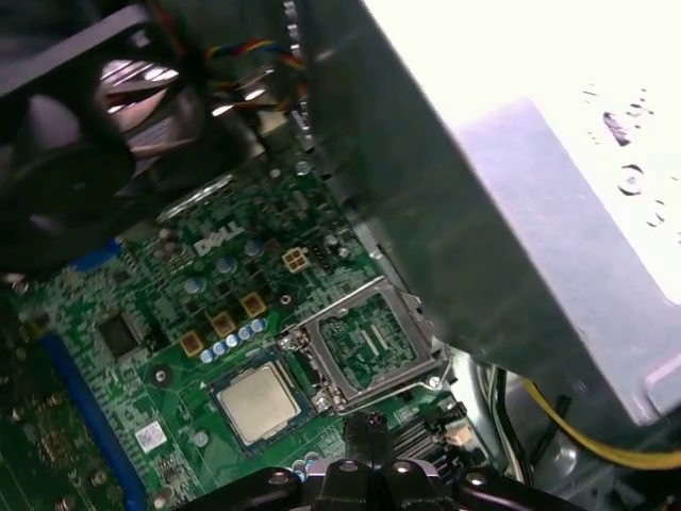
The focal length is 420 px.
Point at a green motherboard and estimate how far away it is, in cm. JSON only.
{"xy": [237, 322], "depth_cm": 21.9}
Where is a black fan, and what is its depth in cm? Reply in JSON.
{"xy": [110, 132], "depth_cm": 12.1}
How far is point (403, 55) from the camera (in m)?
0.085
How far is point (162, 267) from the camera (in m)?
0.221
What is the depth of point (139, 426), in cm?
21.4
